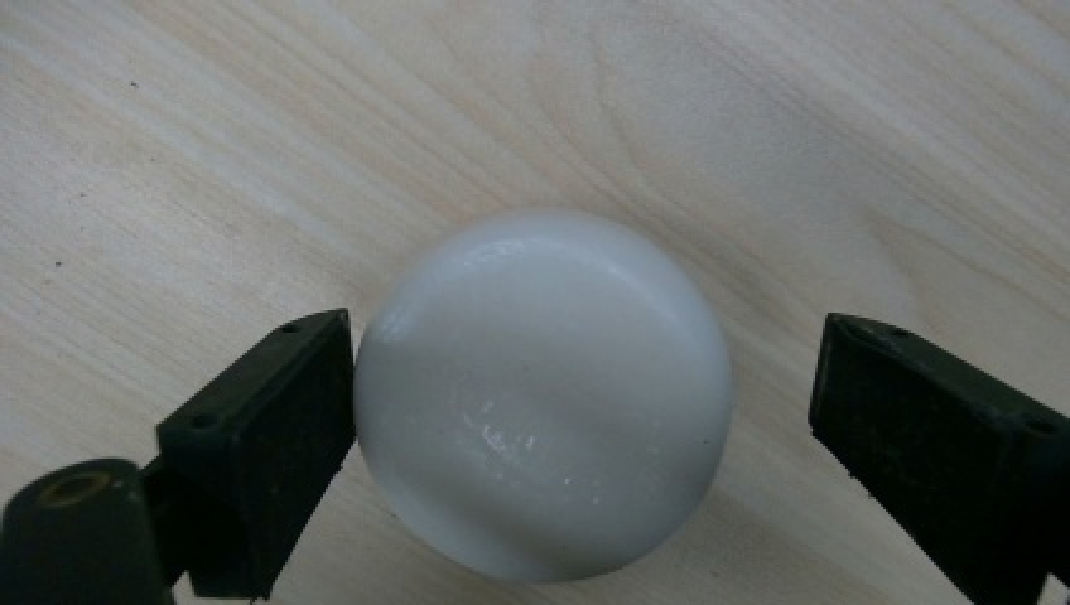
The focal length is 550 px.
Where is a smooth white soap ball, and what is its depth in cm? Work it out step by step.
Pixel: (543, 397)
Edge pixels: (357, 395), (730, 395)
Size in pixels = 730 - 357 = 373 px
True size ≈ 6.0 cm
Depth = focal length · true size / size in pixels = 550 · 6.0 / 373 = 8.8 cm
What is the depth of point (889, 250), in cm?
12.3
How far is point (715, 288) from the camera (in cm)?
12.5
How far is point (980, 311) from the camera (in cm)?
12.5
